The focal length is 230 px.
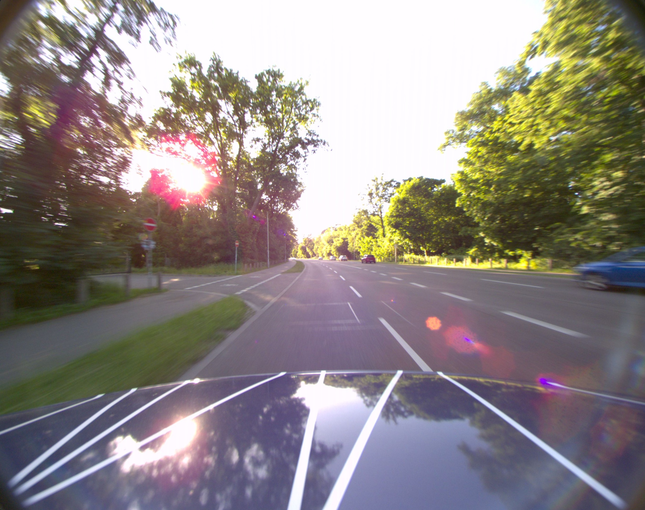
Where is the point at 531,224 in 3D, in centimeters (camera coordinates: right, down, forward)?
(1857, -290, 2026)

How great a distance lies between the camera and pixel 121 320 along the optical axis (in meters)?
6.17

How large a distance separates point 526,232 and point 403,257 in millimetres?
20202

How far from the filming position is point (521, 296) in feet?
24.8

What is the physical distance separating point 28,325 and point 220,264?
22.6 meters

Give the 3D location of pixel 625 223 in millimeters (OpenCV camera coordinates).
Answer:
(15975, -1817, 12008)

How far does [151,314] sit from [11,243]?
3.52 meters

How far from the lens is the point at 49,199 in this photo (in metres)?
6.43

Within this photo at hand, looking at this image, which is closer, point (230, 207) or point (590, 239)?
point (590, 239)

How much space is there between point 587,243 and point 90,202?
2414 cm

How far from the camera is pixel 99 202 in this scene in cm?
737

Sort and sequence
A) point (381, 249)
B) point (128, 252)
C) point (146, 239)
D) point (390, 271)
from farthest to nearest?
point (381, 249)
point (146, 239)
point (390, 271)
point (128, 252)

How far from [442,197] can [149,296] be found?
37.5 m

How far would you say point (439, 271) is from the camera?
18002 millimetres

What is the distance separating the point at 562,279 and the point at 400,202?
76.6ft

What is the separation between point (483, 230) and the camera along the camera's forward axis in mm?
22581

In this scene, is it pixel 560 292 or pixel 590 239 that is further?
pixel 590 239

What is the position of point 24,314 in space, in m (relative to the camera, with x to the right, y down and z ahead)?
(-7.97, 1.52, 6.04)

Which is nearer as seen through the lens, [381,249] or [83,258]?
[83,258]

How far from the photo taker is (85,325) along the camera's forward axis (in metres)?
5.66

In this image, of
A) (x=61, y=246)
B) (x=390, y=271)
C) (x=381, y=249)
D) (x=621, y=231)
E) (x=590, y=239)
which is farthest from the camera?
(x=381, y=249)

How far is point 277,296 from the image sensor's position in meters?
9.71

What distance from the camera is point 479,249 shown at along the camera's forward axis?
23510mm
